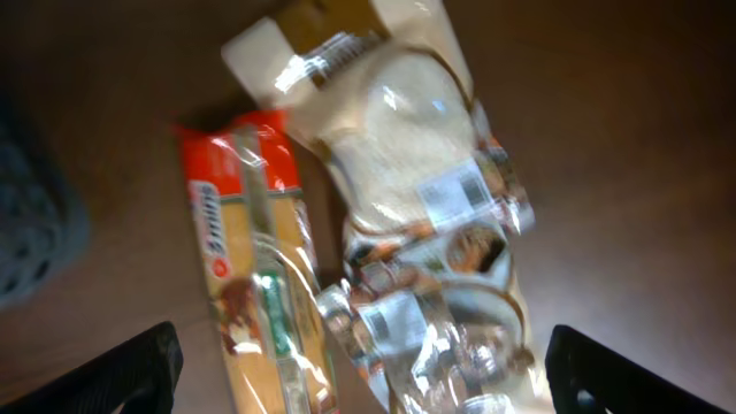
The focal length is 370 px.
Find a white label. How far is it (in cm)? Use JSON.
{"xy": [455, 194], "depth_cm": 28.3}
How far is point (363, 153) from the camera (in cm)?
27.3
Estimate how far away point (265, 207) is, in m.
0.28
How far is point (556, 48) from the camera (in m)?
0.29
